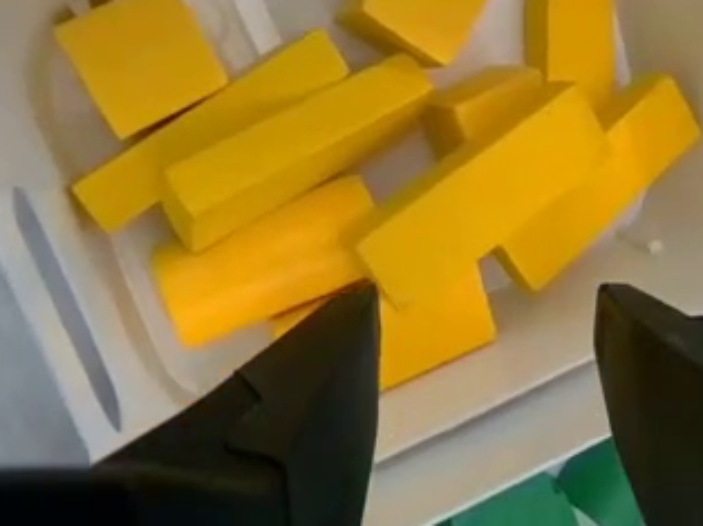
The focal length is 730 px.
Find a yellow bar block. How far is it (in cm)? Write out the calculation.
Position in the image: (305, 68)
Edges: (88, 211), (334, 48)
Apparent span = √((334 - 88)² + (211 - 48)²) = 295 px
Real span ≈ 7.7 cm
Distance from the camera = focal length × real span / apparent span = 730 × 7.7 / 295 = 19.1 cm
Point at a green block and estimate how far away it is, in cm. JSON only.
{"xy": [594, 482], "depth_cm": 26.3}
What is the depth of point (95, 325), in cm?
16.0
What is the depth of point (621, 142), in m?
0.222
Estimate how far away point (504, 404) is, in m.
0.197
